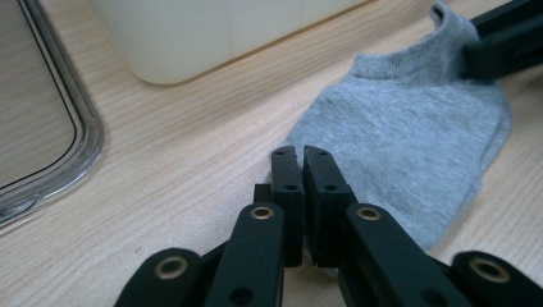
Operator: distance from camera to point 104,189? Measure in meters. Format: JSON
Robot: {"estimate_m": 0.127}
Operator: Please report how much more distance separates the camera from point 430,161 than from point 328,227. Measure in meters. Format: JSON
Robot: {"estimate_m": 0.035}
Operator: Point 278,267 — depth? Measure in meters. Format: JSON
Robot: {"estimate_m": 0.054}
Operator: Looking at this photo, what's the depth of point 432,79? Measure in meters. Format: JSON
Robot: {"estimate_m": 0.153}
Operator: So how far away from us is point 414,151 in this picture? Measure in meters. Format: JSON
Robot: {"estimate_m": 0.116}
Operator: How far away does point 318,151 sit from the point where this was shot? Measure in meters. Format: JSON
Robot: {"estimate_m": 0.101}
